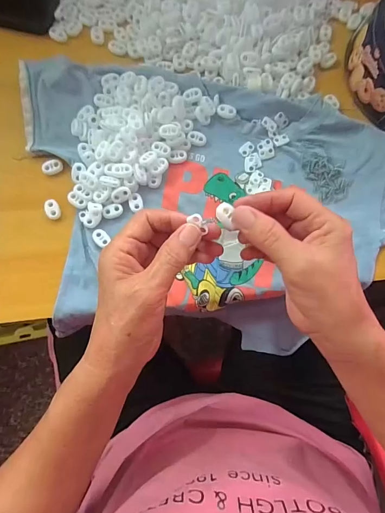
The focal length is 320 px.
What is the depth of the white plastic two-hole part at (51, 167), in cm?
36.4
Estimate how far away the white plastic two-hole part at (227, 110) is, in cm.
37.8
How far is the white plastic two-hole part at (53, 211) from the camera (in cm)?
35.3
